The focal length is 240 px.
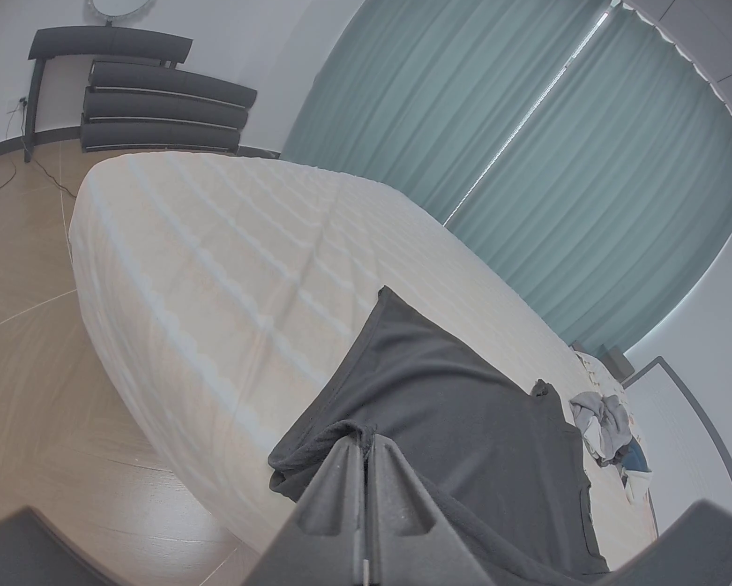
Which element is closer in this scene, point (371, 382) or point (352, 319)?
point (371, 382)

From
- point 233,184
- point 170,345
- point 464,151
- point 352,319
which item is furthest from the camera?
point 464,151

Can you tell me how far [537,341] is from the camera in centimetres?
80.3

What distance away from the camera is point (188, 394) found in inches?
6.46

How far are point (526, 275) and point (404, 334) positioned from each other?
158.1 cm

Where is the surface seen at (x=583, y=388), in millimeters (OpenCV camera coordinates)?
(941, 387, 775)

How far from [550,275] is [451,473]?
1.724 m

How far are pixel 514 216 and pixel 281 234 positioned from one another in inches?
63.12

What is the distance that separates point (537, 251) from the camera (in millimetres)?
1430

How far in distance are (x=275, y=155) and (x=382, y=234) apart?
2.162 meters

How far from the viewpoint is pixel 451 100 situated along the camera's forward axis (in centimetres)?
138.4

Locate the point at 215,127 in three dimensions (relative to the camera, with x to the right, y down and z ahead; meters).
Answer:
(-1.108, -1.265, 1.460)

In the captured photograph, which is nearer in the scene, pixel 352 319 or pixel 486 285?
pixel 352 319

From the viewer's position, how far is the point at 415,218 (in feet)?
3.506

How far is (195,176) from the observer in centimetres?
35.2

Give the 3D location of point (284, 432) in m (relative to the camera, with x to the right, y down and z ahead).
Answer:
(-0.065, 0.110, 0.168)

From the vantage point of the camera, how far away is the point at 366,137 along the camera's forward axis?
5.742ft

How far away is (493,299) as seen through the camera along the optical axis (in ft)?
2.667

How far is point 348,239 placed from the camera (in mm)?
485

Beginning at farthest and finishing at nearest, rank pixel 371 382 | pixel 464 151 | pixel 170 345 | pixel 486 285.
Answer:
pixel 464 151, pixel 486 285, pixel 371 382, pixel 170 345

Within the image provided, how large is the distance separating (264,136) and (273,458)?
2.475 m

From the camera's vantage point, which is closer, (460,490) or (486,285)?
(460,490)

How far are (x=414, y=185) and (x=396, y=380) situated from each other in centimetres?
171.5
